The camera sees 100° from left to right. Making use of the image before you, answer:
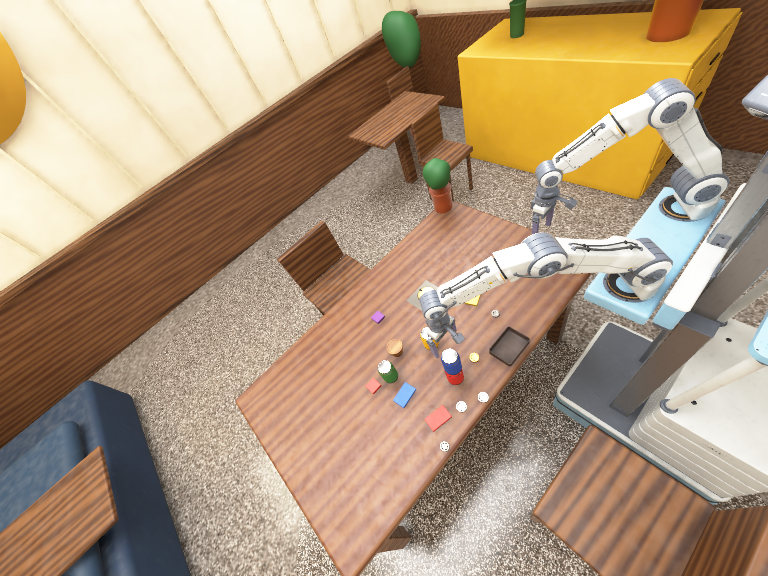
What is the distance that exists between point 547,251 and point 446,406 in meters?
0.752

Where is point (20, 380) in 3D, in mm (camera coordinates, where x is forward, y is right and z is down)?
(2730, -3071, 782)

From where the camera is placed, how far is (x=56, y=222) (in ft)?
8.197

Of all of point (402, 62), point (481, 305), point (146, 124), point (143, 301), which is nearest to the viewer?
point (481, 305)

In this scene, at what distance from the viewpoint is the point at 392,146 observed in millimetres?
3979

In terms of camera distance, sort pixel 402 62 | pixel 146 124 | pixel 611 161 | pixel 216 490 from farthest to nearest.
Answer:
pixel 402 62 → pixel 146 124 → pixel 611 161 → pixel 216 490

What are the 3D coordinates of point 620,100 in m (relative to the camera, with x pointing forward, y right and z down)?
(2.112, 1.546, -1.226)

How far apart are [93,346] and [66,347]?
0.591 feet

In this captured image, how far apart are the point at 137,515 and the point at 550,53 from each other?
12.975ft

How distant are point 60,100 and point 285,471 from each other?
290.1cm

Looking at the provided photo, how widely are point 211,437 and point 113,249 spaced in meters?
1.812

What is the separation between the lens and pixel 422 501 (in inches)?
68.87

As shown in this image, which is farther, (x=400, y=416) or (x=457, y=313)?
(x=457, y=313)

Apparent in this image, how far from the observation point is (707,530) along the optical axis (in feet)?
3.494

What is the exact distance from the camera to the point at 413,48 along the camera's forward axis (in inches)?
125.16

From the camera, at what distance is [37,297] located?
2561 mm

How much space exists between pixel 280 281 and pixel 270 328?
1.712 feet

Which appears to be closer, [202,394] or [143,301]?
[202,394]

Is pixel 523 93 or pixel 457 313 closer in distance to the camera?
pixel 457 313

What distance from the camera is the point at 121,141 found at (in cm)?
254.1

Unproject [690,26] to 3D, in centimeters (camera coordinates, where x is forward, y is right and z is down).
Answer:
(188.9, 179.2, -152.9)

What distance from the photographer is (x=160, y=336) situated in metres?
3.147

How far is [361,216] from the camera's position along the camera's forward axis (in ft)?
10.978
